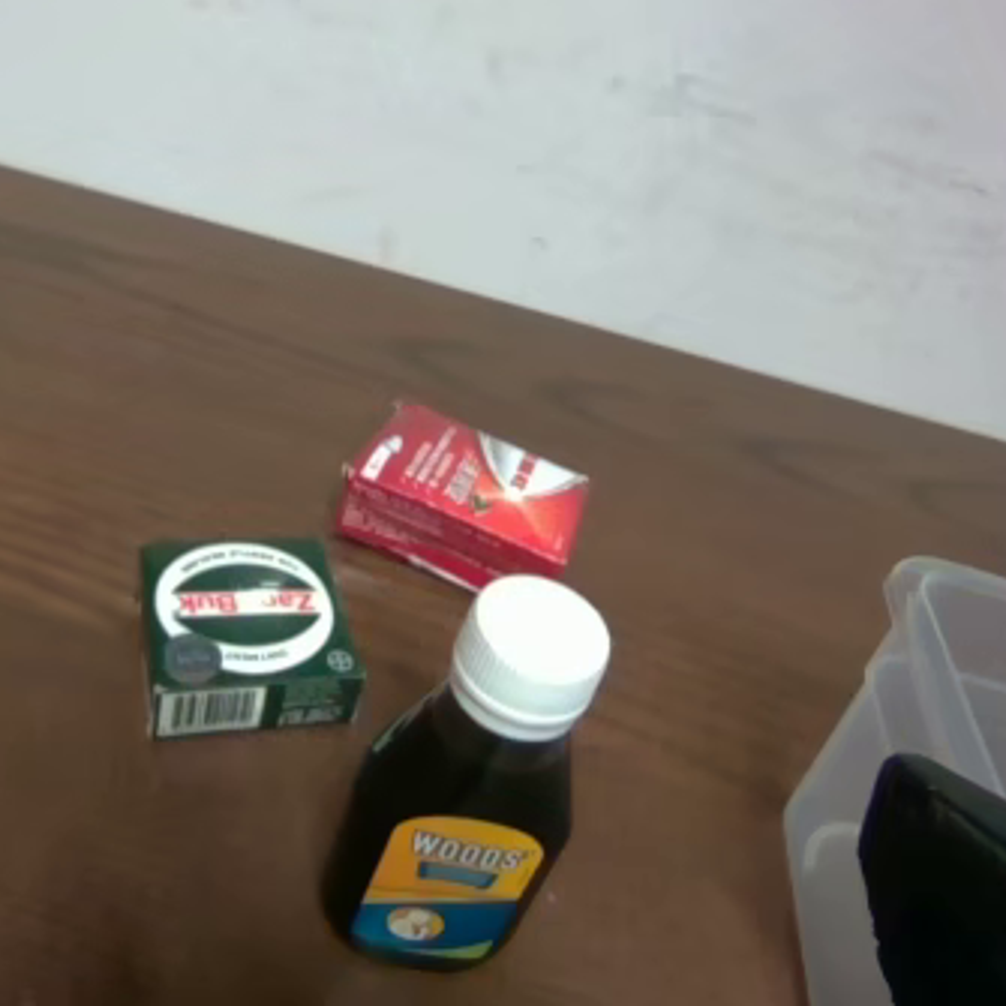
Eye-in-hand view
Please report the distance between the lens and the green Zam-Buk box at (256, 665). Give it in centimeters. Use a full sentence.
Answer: Looking through the camera, the green Zam-Buk box at (256, 665) is about 28.8 cm away.
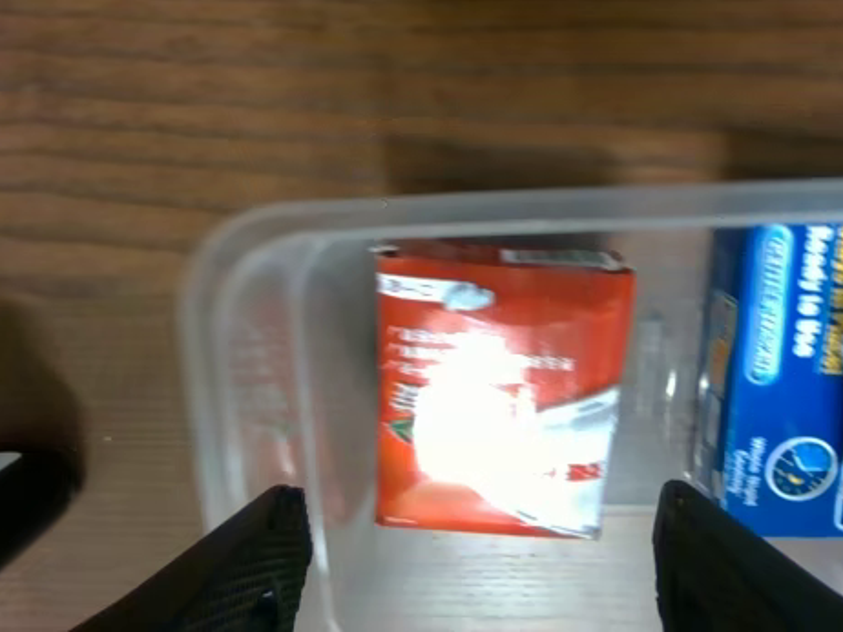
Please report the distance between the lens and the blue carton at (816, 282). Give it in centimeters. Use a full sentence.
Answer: Looking through the camera, the blue carton at (816, 282) is about 16.1 cm away.
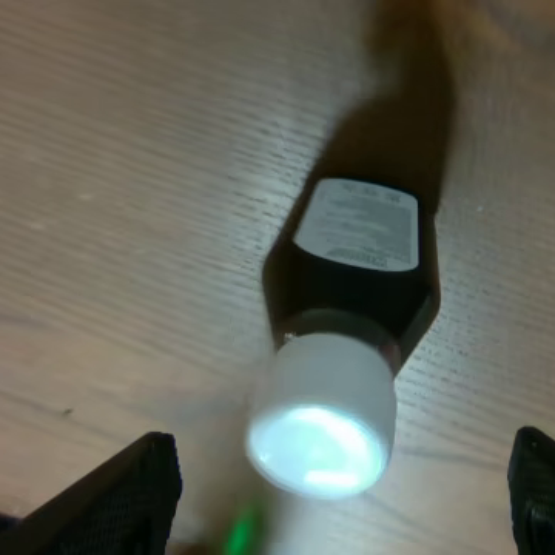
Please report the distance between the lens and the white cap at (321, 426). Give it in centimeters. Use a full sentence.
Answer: Looking through the camera, the white cap at (321, 426) is about 9.3 cm away.
